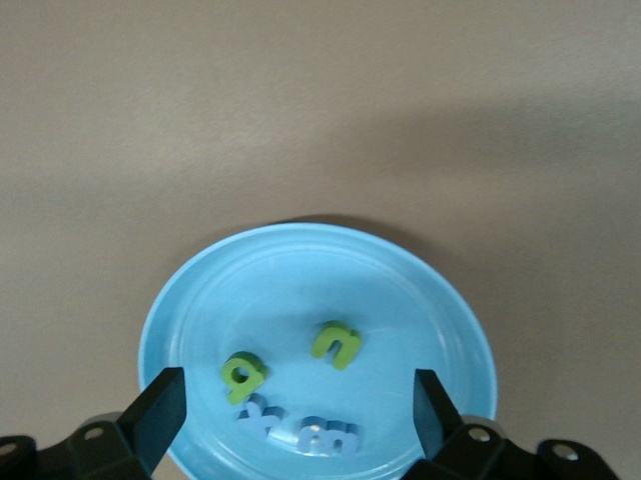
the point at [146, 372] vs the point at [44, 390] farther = The point at [44, 390].
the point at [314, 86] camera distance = 19.9 cm.
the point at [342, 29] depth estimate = 19.1 cm.
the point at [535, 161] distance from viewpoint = 19.6 cm.
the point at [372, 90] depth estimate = 19.6 cm.
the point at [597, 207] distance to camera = 19.8 cm.
